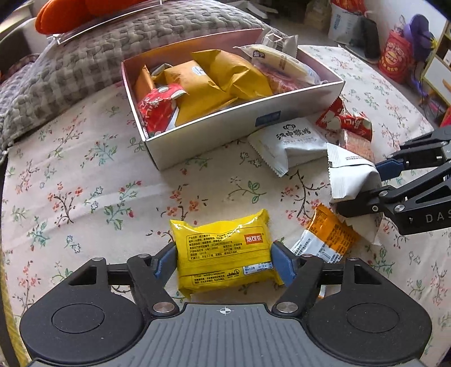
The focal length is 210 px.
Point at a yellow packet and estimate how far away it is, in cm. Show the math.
Position in the image: (225, 254)
Edges: (222, 220), (230, 287)
Size in pixels = √((230 - 222)² + (287 - 220)²) = 67 px
True size ≈ 4.9 cm
Distance from the camera = focal length · true size / size in pixels = 210 · 4.9 / 67 = 15.4 cm
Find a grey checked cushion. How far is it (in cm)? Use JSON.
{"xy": [84, 70], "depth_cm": 23.7}
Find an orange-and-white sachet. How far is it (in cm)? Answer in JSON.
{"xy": [327, 240], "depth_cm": 16.0}
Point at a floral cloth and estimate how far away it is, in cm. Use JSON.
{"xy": [84, 197], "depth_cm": 18.8}
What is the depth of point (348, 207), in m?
0.15
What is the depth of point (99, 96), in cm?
26.5
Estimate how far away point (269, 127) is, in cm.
21.2
